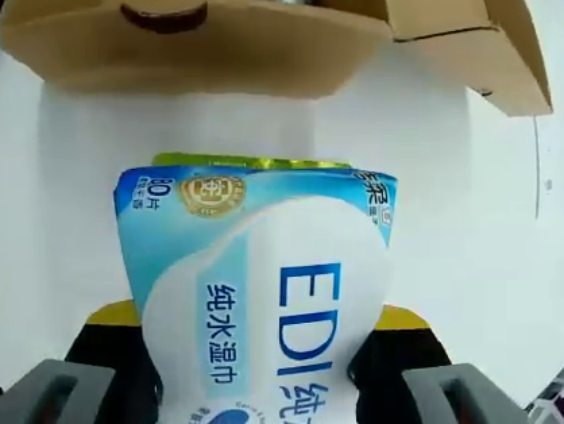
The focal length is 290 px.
camera range to point 413,268 (centimetres): 19.3
measured depth of point 293,119 (centimetres): 16.4
sensor-to-point 279,89 distance (centimetres): 14.3
point 18,191 or point 108,309 nearer camera: point 108,309
Distance (point 413,268, point 108,309) (centimetres): 19.2
dist point 279,89 to point 128,249 (centimetres): 11.4
dist point 293,119 to point 18,191 (centimetres): 19.4
